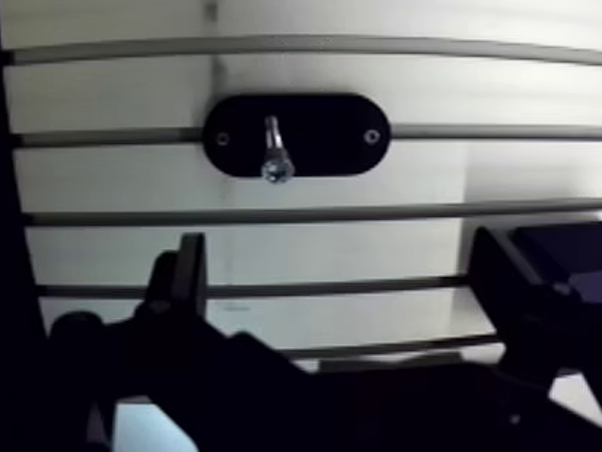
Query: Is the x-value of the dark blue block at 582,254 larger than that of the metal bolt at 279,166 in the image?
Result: Yes
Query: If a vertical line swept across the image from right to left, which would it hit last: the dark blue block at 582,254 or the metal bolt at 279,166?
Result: The metal bolt
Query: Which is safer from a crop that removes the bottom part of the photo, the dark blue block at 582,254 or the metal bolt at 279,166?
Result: The metal bolt
